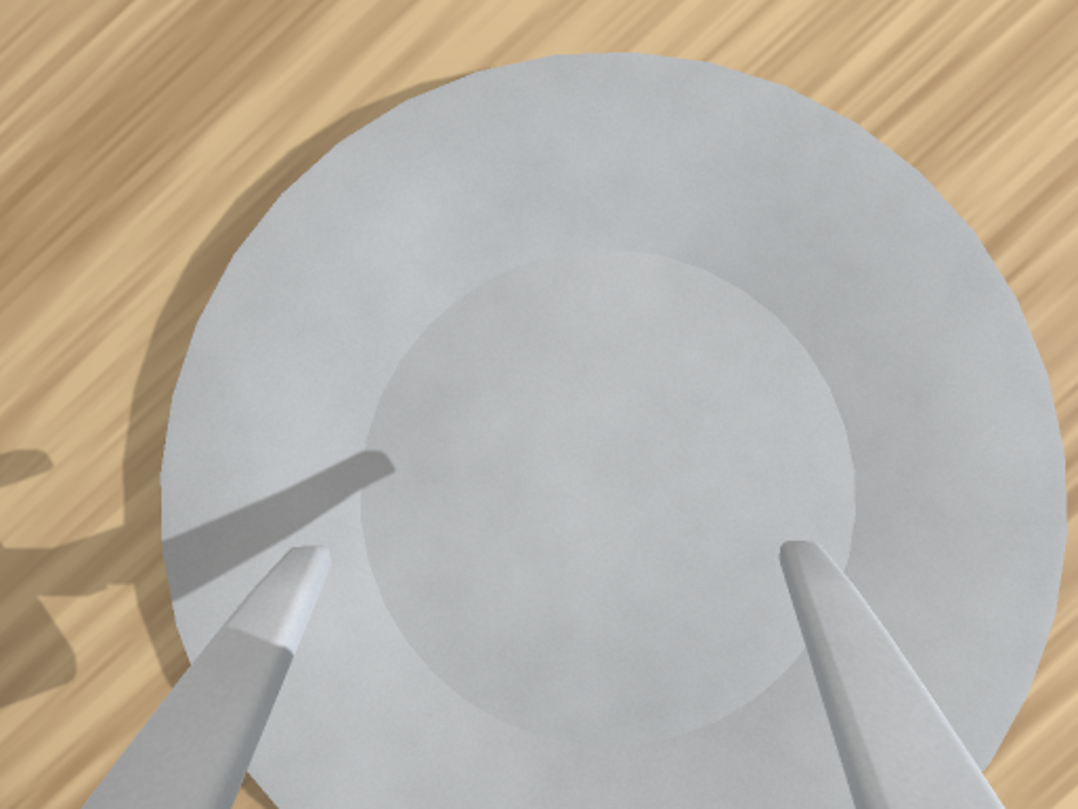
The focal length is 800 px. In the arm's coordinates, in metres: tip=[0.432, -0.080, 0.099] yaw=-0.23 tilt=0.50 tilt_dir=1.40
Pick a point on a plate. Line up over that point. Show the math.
Plate: pixel (609, 491)
Spot straight below the gripper: (576, 492)
Gap right in the image: about 0.009 m
Gap up in the image: about 0.000 m
Image right, in the arm's axes = (cos(yaw), sin(yaw)) = (cos(-0.23), sin(-0.23)) = (0.974, -0.228)
Image up, in the arm's axes = (-sin(yaw), cos(yaw)) = (0.228, 0.974)
Move = gap right * image right + gap up * image up = 0.009 * (0.974, -0.228) + 0.000 * (0.228, 0.974) = (0.009, -0.002) m
Target = tip + move = (0.432, -0.080) + (0.009, -0.002) = (0.441, -0.082) m
Length of the move = sqrt(0.009^2 + (-0.002)^2) = 0.009 m
Lined up before the move (within 0.02 m)? 0.009 < 0.02, so yes
